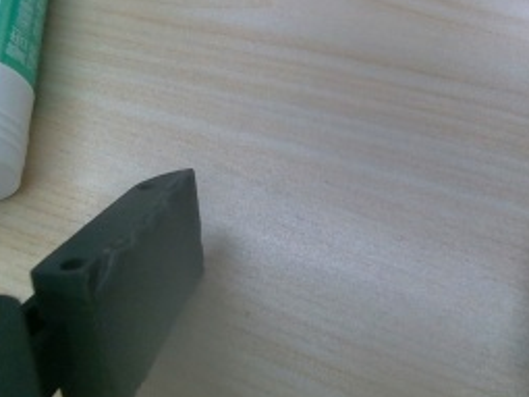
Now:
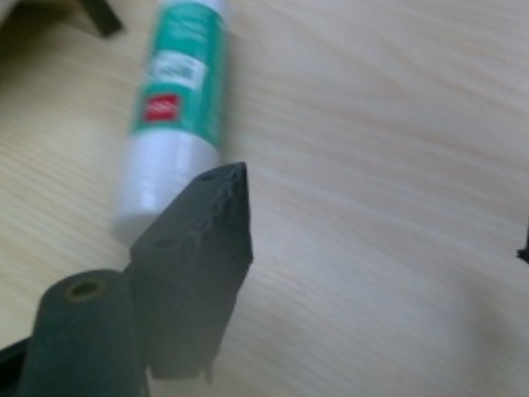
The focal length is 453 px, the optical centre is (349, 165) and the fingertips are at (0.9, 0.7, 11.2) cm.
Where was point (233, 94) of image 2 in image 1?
[60, 16]
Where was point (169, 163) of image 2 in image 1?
out of view
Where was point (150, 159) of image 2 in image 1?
out of view
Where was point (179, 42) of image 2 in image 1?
out of view
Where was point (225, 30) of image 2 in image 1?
out of view
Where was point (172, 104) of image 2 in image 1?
out of view
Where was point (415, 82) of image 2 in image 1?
out of view
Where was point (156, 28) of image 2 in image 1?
out of view
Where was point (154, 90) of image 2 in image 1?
out of view
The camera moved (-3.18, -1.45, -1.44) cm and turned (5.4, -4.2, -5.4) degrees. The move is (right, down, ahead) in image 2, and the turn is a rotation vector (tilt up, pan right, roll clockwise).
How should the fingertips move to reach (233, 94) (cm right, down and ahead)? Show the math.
Match in image 1: (60, 16)
Lens distortion: small
Without the rotation = (60, 16) rotated by (-5.4, 4.2, 5.4) degrees = (124, 44)
Shift in x = 124 − 233 = -109 px
Pixels from centre = 124 − 349 = -225 px
Depth = (focal length × move right − pixels from centre × move ahead) / shift = (453 × (-3.18) − (-225) × (-1.44)) / (-109) = (-1440.54 − 324) / (-109) = -1764.54 / (-109) = 16.2 cm
Right of the camera = (x − centre x) × depth / focal length = (233 − 349) × 16.2 / 453 = -4.1 cm
Down from the camera = (y − centre y) × depth / focal length = (94 − 165) × 16.2 / 453 = -2.5 cm
Offset = (right, down, depth) − fingertips = (-4.1, -2.5, 16.2) − (0.9, 0.7, 11.2) = (-5.0, -3.2, 5.0) cm
Between the fingers? no
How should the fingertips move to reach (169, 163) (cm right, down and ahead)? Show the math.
Match in image 1: out of view, so can't triangulate
Depth ≈ 12.1 cm
Right of the camera = (x − centre x) × depth / focal length = (169 − 349) × 12.1 / 453 = -4.8 cm
Down from the camera = (y − centre y) × depth / focal length = (163 − 165) × 12.1 / 453 = -0.1 cm
Offset = (right, down, depth) − fingertips = (-4.8, -0.1, 12.1) − (0.9, 0.7, 11.2) = (-5.7, -0.8, 0.9) cm
Between the fingers? no
